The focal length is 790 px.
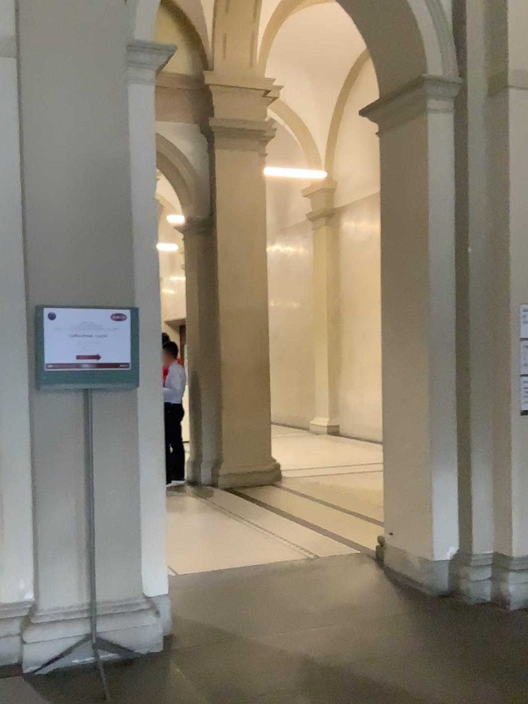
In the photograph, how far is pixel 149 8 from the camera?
14.2ft

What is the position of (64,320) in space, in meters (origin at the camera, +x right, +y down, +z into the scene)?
(-0.96, -0.15, 3.78)

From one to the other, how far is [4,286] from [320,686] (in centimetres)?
254

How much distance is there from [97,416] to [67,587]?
0.89 m

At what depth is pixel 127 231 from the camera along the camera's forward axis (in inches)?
164

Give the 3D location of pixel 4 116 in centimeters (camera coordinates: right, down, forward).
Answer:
(-134, -122, 411)

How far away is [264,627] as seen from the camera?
171 inches

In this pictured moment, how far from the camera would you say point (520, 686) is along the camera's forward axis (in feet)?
11.8

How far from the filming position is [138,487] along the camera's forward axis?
13.9 feet

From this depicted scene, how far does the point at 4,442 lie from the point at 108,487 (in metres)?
0.61

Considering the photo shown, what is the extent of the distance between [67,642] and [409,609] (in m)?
1.98

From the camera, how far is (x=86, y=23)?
4055mm

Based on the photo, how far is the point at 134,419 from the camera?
417 cm

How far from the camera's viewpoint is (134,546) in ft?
13.8

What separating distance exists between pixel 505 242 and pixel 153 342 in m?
2.23

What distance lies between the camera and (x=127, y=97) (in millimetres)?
4206

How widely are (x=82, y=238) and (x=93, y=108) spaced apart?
2.18ft

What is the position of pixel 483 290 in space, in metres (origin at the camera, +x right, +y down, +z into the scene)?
(1.34, -0.37, 4.95)
